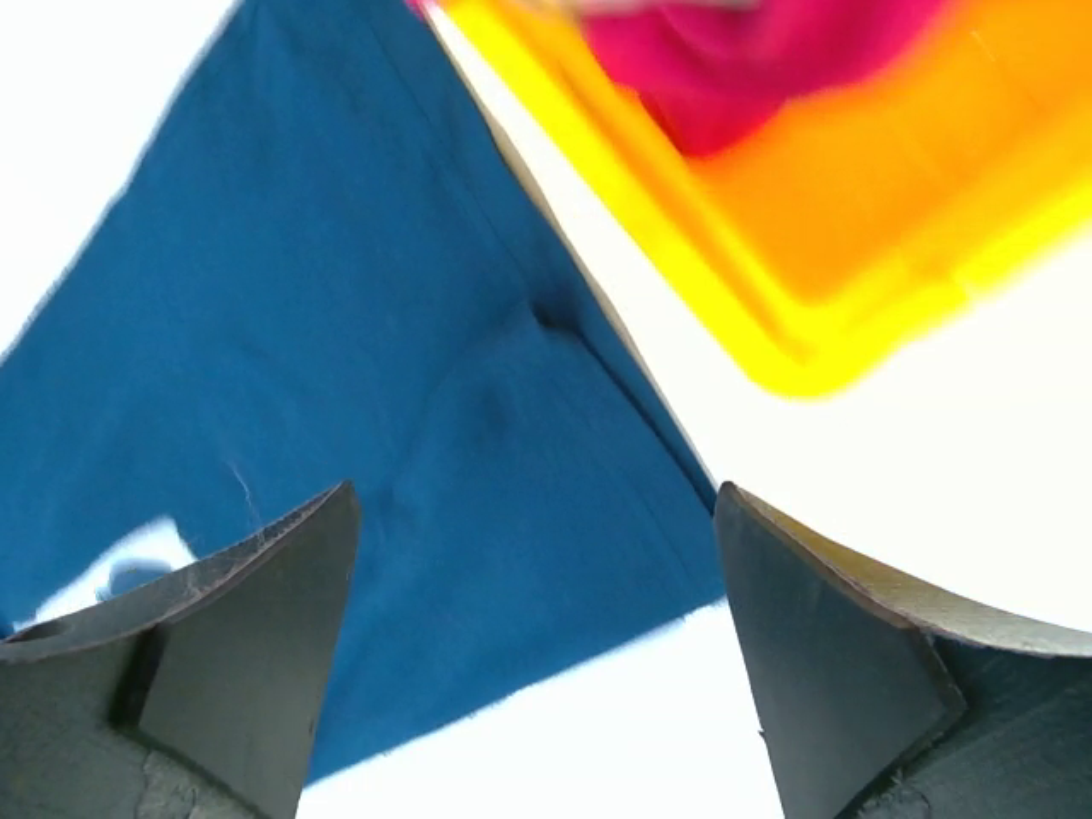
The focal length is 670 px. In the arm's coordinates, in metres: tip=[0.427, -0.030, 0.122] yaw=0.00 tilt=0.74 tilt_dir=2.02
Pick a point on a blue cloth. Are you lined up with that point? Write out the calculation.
Blue cloth: at (325, 294)
Spot straight below the gripper: (644, 408)
Gap right in the image ≈ -0.140 m
Gap up in the image ≈ 0.041 m
Image right, in the arm's axes = (cos(yaw), sin(yaw)) = (cos(0.00), sin(0.00)) = (1.000, 0.000)
Image up, in the arm's axes = (-sin(yaw), cos(yaw)) = (0.000, 1.000)
Move = gap right × image right + gap up × image up = -0.140 × (1.000, 0.000) + 0.041 × (0.000, 1.000) = (-0.140, 0.041) m
Target = tip + move = (0.427, -0.030) + (-0.140, 0.041) = (0.287, 0.011) m
Length of the move = √((-0.140)² + 0.041²) = 0.146 m
Lined up (within 0.02 m)? 0.146 ≥ 0.02, so no
